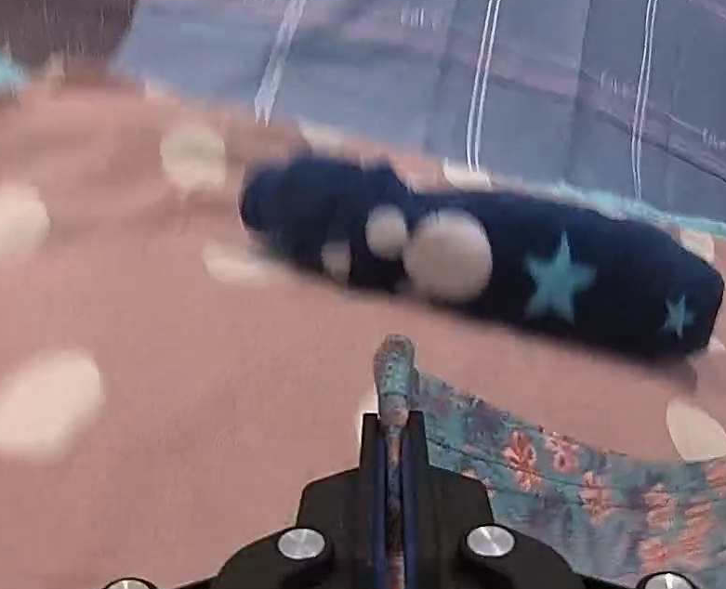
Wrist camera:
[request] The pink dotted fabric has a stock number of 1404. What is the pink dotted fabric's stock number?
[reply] The pink dotted fabric's stock number is 1404.
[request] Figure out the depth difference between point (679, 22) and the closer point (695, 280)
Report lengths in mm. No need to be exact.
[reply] roughly 517 mm
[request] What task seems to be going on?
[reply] Handling or folding cloth items
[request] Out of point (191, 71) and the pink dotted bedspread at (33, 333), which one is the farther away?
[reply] point (191, 71)
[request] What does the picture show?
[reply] A black gripper holds a teal floral cloth over a pink dotted fabric, with a rolled dark blue star-print cloth and a grey-blue striped fabric beyond it.
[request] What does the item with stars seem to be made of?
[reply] Soft fabric
